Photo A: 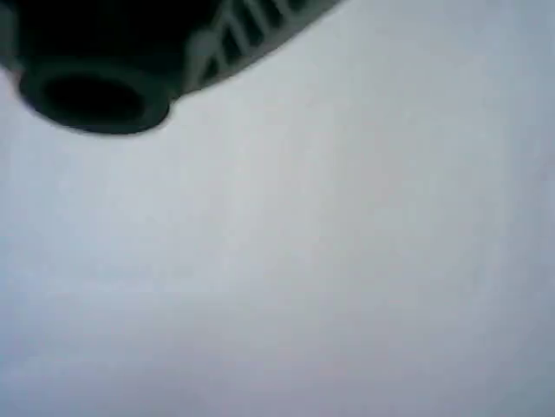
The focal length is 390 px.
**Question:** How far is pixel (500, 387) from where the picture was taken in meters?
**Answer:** 0.24 m

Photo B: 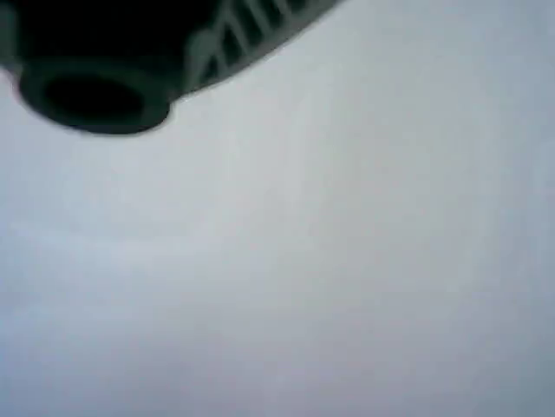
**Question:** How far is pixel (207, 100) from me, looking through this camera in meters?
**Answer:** 0.22 m

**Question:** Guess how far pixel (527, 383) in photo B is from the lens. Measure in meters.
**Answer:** 0.24 m

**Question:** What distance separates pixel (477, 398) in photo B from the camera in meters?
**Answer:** 0.24 m

